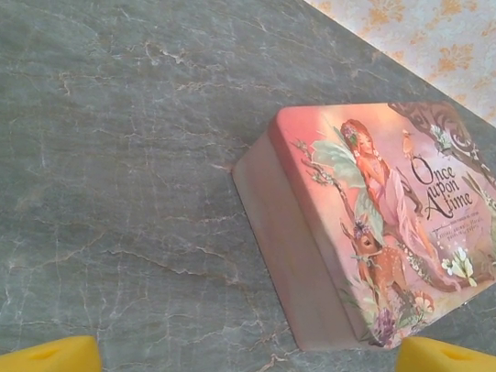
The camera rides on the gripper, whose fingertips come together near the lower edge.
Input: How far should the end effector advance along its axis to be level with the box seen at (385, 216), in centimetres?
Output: The box seen at (385, 216): 17.2cm.
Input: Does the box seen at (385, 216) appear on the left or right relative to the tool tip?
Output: Right!
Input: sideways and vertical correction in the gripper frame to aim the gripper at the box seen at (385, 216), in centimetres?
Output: Move 10.1cm right and 4.1cm down.
